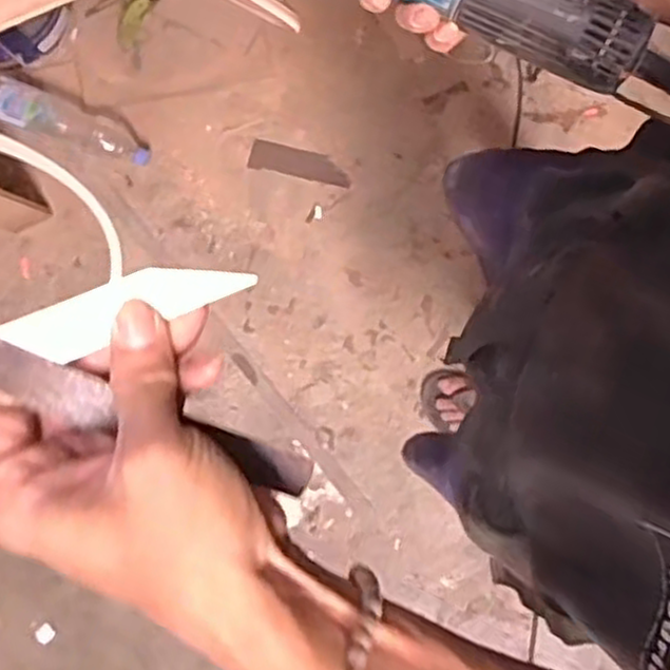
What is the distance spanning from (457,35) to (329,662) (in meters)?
0.319

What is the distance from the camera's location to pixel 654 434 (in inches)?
12.78

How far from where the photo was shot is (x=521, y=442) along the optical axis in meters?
0.452

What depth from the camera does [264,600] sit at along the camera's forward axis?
29.7cm

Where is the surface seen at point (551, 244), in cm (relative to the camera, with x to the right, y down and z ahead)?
(16.1, -7.0, 56.9)

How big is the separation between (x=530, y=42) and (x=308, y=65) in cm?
115.8

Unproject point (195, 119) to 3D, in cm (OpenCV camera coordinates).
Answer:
(-27.8, -43.3, 149.3)

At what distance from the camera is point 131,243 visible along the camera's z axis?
4.911 feet

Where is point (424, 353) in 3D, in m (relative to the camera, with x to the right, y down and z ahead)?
(0.166, 0.024, 1.457)

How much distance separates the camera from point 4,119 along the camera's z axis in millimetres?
1452

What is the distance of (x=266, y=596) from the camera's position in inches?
11.72

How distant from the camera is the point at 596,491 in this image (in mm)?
359

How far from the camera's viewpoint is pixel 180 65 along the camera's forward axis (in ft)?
4.847

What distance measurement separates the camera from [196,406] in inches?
57.82

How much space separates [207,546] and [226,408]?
3.891 feet
